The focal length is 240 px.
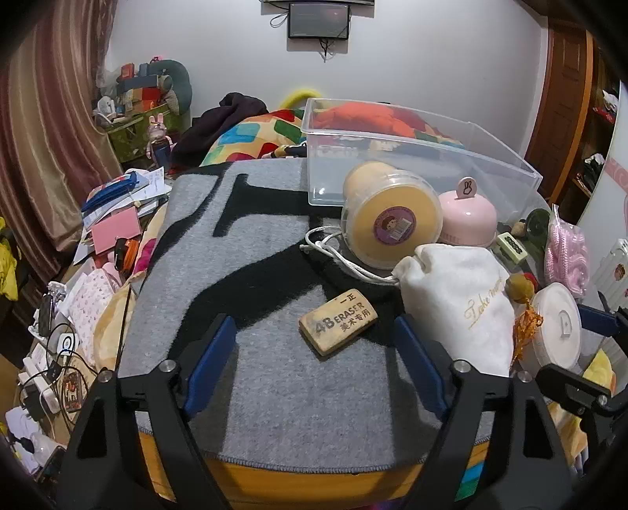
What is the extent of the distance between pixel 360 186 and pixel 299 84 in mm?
1720

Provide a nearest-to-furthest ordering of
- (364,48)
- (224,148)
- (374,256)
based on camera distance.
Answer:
(374,256) → (224,148) → (364,48)

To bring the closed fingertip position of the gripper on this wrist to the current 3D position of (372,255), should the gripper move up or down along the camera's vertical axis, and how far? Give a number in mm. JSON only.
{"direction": "up", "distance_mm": 33}

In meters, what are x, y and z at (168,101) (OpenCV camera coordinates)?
(-1.026, -1.068, 1.212)

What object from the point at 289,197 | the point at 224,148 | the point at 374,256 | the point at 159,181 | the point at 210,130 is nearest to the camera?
the point at 374,256

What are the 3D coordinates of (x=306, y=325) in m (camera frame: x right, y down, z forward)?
(-0.004, 0.039, 0.124)

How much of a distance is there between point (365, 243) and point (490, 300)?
0.279 ft

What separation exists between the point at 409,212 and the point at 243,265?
11.6 centimetres

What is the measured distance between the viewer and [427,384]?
7.1 centimetres

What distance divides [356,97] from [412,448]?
1.89 metres

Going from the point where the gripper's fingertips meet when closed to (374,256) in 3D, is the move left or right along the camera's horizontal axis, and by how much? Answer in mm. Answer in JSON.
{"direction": "right", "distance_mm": 40}

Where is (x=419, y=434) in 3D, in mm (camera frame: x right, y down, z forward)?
(54, 93, 89)

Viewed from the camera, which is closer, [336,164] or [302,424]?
[302,424]

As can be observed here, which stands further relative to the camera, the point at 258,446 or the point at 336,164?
the point at 336,164

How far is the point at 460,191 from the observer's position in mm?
160

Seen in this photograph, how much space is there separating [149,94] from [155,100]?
0.275ft

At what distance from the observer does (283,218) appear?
202 millimetres

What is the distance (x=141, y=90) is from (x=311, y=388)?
175.7 centimetres

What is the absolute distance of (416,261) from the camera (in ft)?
0.42

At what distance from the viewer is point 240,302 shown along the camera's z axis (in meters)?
0.14

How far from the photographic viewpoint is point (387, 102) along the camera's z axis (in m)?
1.50

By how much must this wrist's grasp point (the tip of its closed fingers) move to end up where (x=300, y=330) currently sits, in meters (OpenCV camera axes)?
(-0.008, 0.009, 0.002)

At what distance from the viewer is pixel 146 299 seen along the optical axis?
142 mm

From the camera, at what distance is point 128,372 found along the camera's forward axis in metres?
0.10

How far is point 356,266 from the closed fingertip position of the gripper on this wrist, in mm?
37

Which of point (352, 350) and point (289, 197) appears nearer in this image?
point (352, 350)

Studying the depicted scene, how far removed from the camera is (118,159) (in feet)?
3.97
